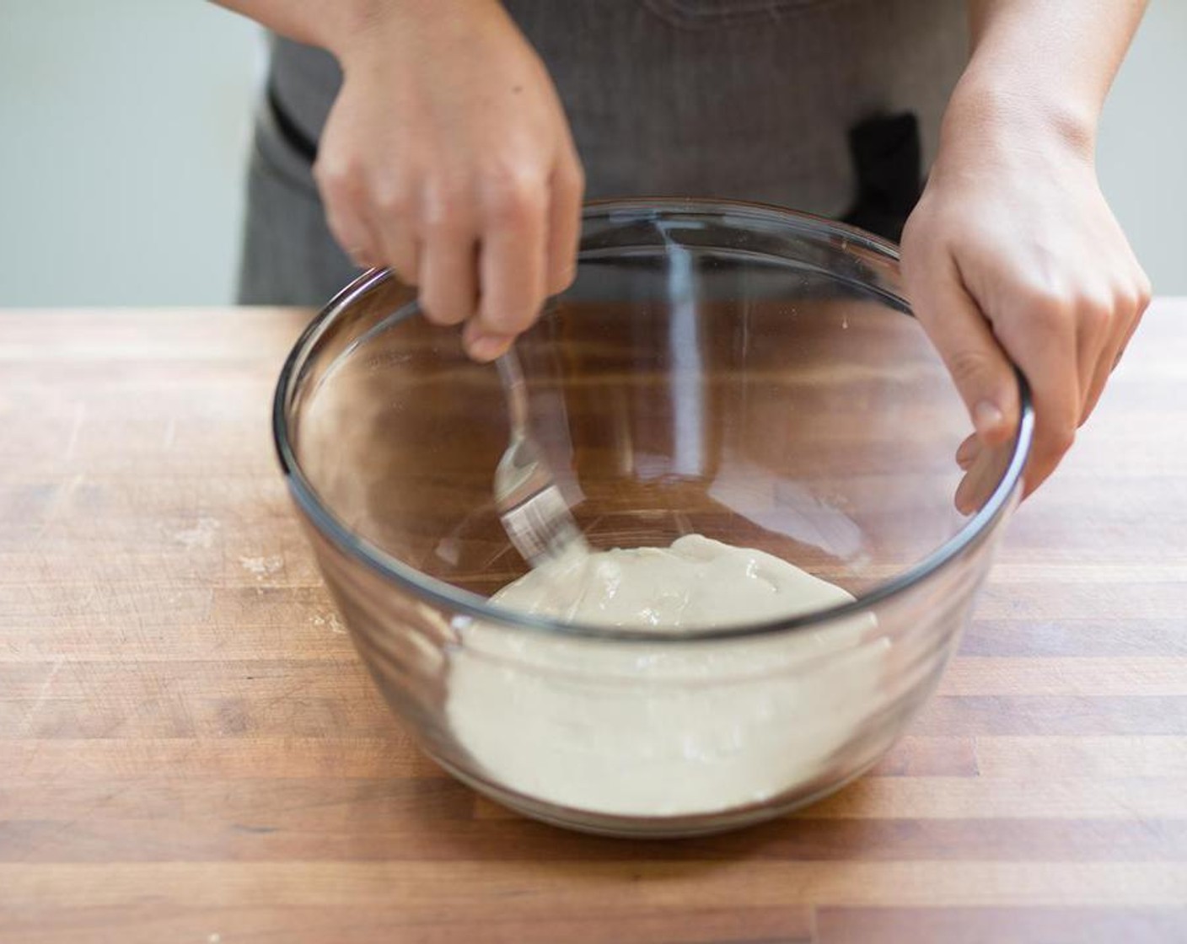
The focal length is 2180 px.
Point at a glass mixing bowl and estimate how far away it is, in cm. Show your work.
Location: (654, 456)
Edge pixels: (310, 533), (1016, 497)
Size in the image = √((1016 - 310)² + (533 - 497)²) = 707 px
Physical size ≈ 24.5 cm
Depth = focal length · physical size / size in the image = 2180 · 24.5 / 707 = 75.5 cm
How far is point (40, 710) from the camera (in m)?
0.708
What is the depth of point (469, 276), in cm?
64.3
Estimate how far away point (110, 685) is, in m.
0.715
